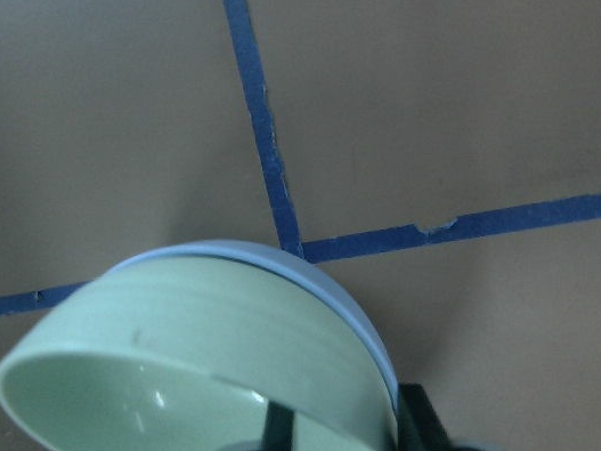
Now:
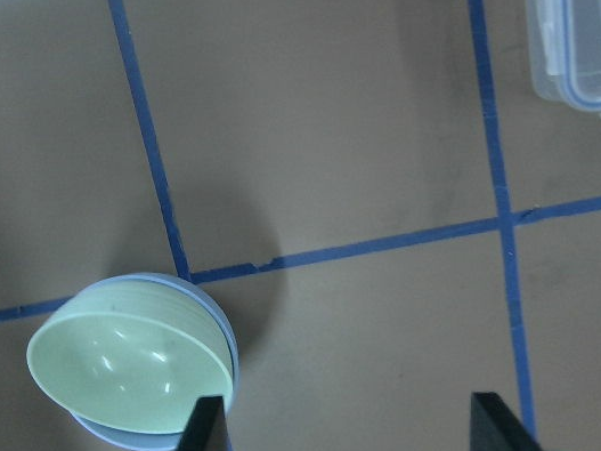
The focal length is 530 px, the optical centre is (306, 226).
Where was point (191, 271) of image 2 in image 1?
[303, 238]
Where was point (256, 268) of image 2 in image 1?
[423, 236]
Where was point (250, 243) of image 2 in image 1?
[414, 188]
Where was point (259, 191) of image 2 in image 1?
[436, 85]
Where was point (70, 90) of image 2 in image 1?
out of view
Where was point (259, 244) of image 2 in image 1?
[431, 190]
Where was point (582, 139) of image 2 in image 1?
out of view
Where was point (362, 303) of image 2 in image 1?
out of view
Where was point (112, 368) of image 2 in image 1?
[170, 401]
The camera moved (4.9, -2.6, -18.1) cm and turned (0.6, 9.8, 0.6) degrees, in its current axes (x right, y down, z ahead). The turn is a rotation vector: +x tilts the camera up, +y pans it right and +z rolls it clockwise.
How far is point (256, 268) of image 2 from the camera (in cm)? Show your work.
Match in image 1: (423, 236)
Lens distortion: small
Without the rotation = (423, 236) rotated by (-0.6, -9.8, -0.6) degrees = (331, 241)
Disparity in x = 331 - 256 = 75 px
Pixels from centre = 331 - 306 = 25 px
Depth = (focal length * move right - pixels from centre * move ahead) / disparity = (530 * 4.9 - 25 * (-18.1)) / 75 = (2597 - (-452.5)) / 75 = 3049.5 / 75 = 40.7 cm
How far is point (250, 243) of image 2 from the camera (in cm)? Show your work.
Match in image 1: (414, 188)
Lens distortion: small
Without the rotation = (414, 188) rotated by (-0.6, -9.8, -0.6) degrees = (321, 194)
Disparity in x = 321 - 250 = 71 px
Pixels from centre = 321 - 306 = 15 px
Depth = (focal length * move right - pixels from centre * move ahead) / disparity = (530 * 4.9 - 15 * (-18.1)) / 71 = (2597 - (-271.5)) / 71 = 2868.5 / 71 = 40.4 cm
